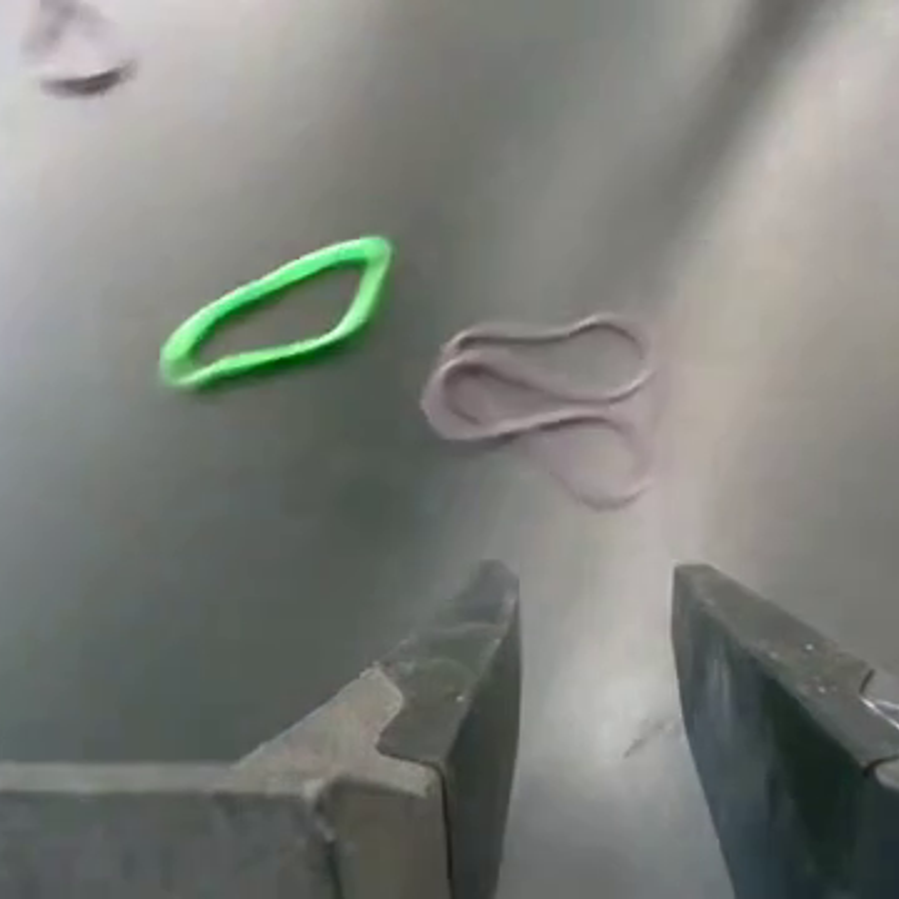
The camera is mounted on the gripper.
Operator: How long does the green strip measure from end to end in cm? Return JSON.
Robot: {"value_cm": 8.1}
